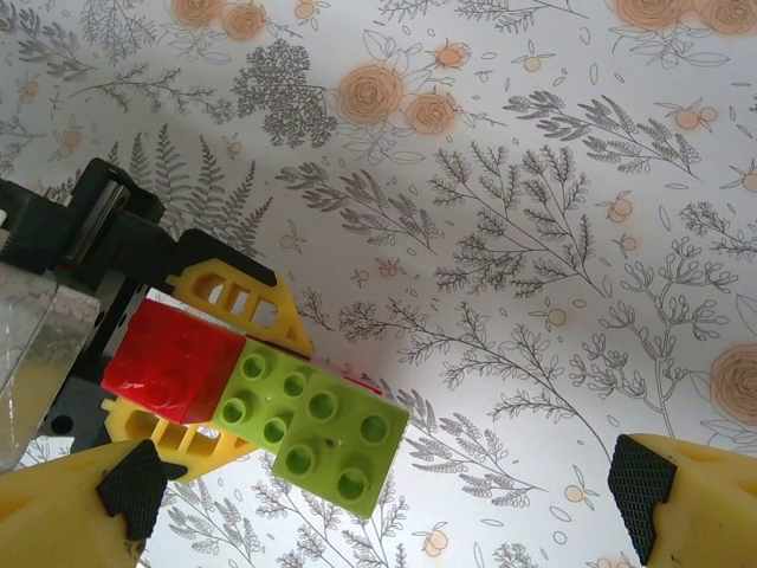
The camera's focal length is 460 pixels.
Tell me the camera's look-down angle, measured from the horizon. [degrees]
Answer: 76 degrees
